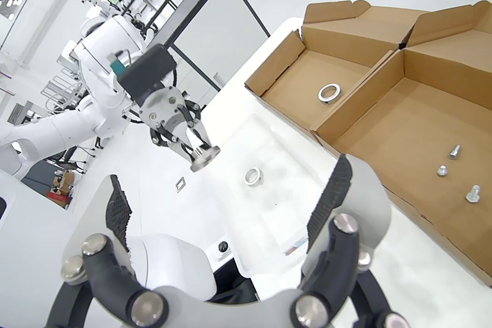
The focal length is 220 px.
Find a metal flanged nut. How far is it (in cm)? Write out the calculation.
Location: (326, 100)
Opposite edges: (320, 100), (338, 86)
Apparent size = sqrt((338 - 320)**2 + (100 - 86)**2) = 23 px
Real size ~ 5.4 cm
Distance from the camera = focal length * real size / apparent size = 220 * 5.4 / 23 = 51.7 cm
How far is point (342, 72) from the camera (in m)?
0.511
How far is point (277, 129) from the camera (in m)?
0.569
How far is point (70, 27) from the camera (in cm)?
482.6
